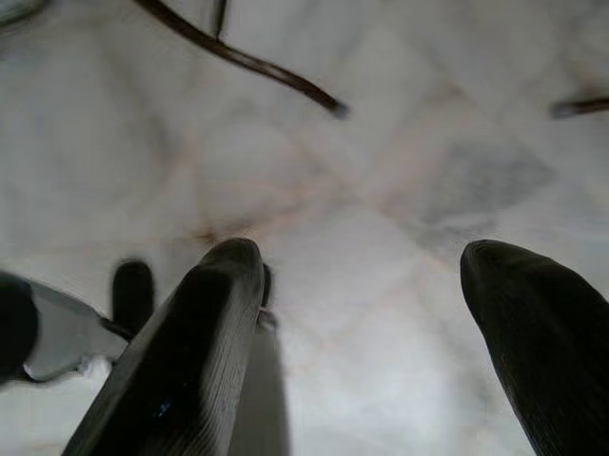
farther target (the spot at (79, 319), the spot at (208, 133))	spot at (208, 133)
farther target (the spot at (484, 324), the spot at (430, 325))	spot at (430, 325)
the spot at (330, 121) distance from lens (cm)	64.9
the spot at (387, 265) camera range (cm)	63.5
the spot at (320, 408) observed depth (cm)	62.5
